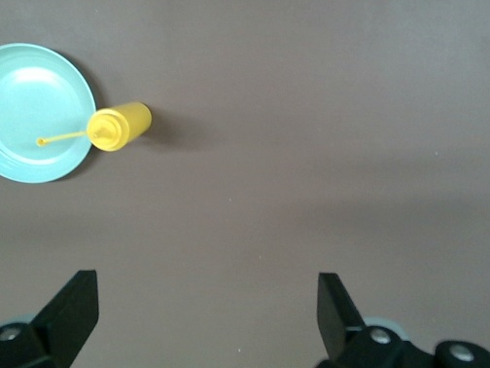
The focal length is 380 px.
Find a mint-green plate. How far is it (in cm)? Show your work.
Position in the image: (22, 93)
Endpoints: (25, 44), (25, 182)
Apparent span = 182 - 44 = 138 px
True span ≈ 19.9 cm
Depth = focal length * true span / apparent span = 380 * 19.9 / 138 = 54.8 cm
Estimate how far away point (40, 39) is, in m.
0.538
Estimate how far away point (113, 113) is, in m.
0.421
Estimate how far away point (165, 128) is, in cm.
56.0
